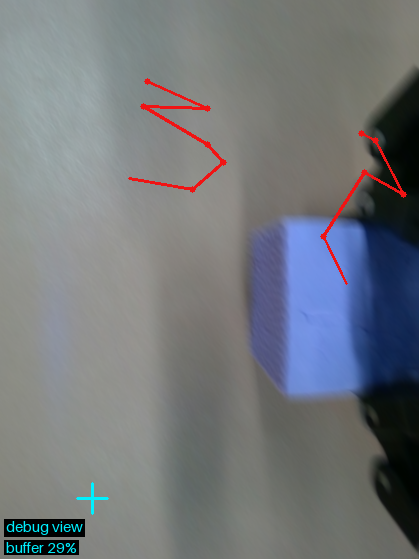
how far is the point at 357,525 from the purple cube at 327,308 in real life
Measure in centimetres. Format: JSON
{"value_cm": 14}
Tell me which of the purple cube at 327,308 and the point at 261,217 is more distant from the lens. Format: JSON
{"value": "point at 261,217"}
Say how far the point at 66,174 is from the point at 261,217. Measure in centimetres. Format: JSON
{"value_cm": 9}
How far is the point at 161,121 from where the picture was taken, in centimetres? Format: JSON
{"value_cm": 16}
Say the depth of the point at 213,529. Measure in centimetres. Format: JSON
{"value_cm": 16}
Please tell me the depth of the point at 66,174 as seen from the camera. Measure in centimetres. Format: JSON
{"value_cm": 15}
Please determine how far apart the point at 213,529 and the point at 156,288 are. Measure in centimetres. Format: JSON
{"value_cm": 12}
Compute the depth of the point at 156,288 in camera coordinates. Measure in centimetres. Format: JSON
{"value_cm": 16}
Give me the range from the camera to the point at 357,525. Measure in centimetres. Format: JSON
{"value_cm": 18}
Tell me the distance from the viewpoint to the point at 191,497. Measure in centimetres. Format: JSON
{"value_cm": 16}
